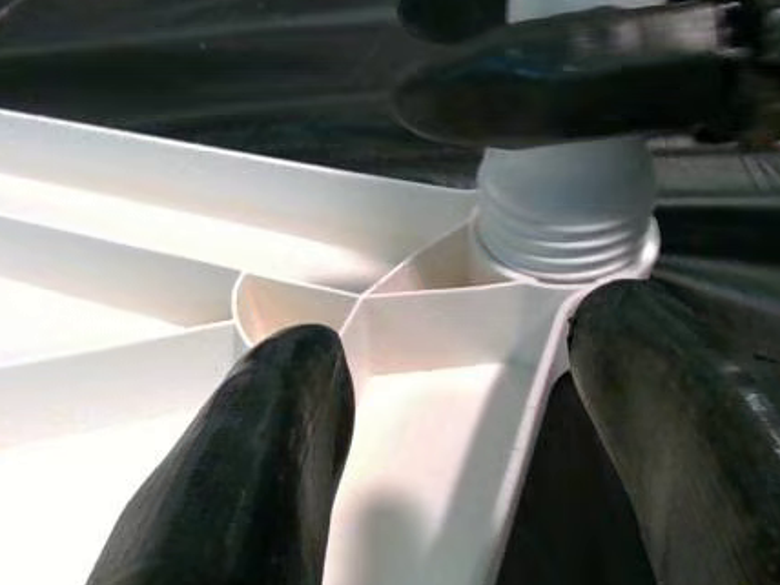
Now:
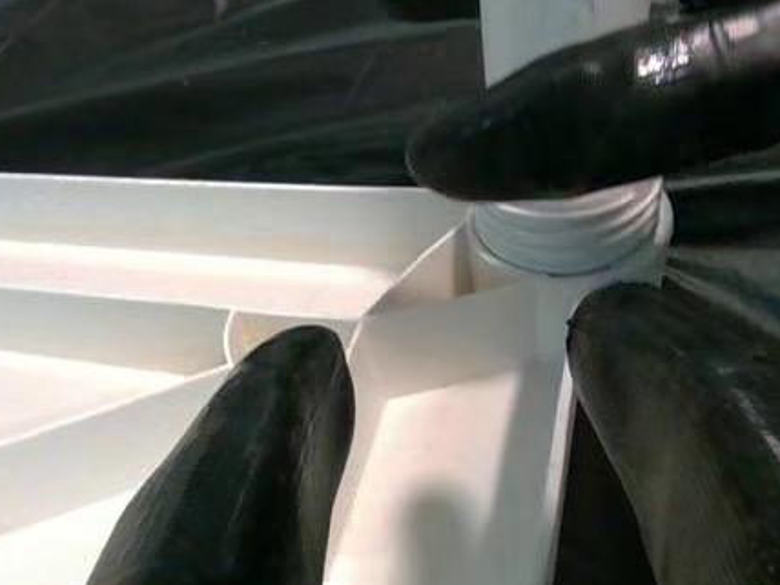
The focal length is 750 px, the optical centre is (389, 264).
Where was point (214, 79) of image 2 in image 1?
[229, 44]
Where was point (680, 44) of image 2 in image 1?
moved
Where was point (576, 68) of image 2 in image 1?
moved
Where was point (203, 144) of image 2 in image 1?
[213, 102]
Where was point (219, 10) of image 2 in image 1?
out of view
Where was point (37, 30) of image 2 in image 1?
out of view
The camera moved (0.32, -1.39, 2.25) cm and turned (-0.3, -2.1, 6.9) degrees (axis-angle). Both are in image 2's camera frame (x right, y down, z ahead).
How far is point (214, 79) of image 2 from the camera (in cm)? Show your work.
In image 1: (229, 44)
Lens distortion: small
With the camera's turn undone = (229, 44) rotated by (0.3, 2.1, -6.9) degrees = (232, 61)
Parallax in x = 232 - 214 = 18 px
Pixels from centre = 232 - 389 = -157 px
Depth = (focal length * move right - pixels from centre * move ahead) / parallax = (750 * 0.32 - (-157) * 2.25) / 18 = (240 - (-353.25)) / 18 = 593.25 / 18 = 33.0 cm
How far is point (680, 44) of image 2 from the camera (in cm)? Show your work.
In image 1: it moved, so can't triangulate
Depth by eye: about 12.0 cm
